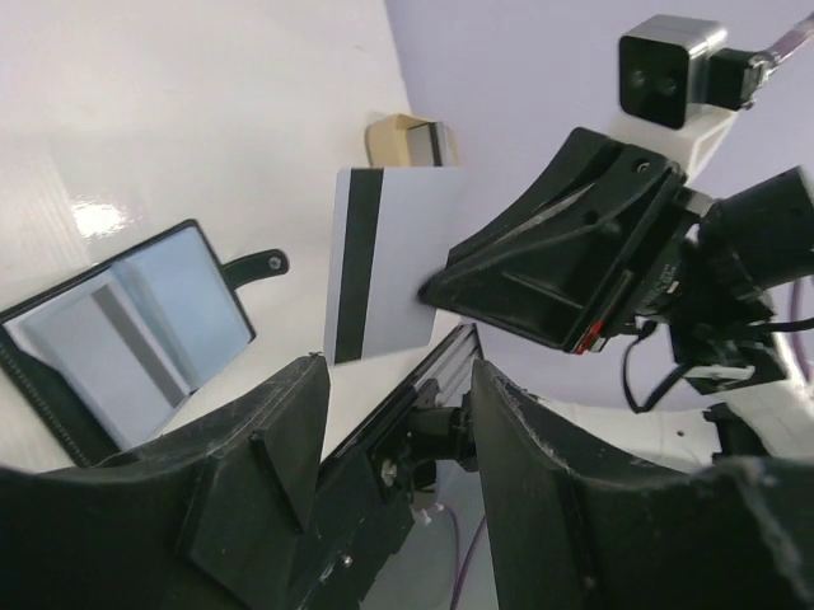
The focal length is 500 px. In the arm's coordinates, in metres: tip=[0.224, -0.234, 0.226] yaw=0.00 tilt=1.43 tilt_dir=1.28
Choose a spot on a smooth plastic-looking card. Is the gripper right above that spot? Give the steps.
Smooth plastic-looking card: at (407, 254)
Where the gripper would land: (14, 408)
Error right in the image ≈ 0.033 m
Error up in the image ≈ 0.054 m
Image right, in the arm's axes = (cos(yaw), sin(yaw)) = (cos(0.00), sin(0.00)) = (1.000, 0.000)
Image up, in the arm's axes = (-sin(yaw), cos(yaw)) = (0.000, 1.000)
Move = error right × image right + error up × image up = 0.033 × (1.000, 0.000) + 0.054 × (0.000, 1.000) = (0.033, 0.054) m
Target = tip + move = (0.224, -0.234) + (0.033, 0.054) = (0.257, -0.180) m
Distance to move = √(0.033² + 0.054²) = 0.063 m
Lined up (within 0.02 m)? 0.063 ≥ 0.02, so no
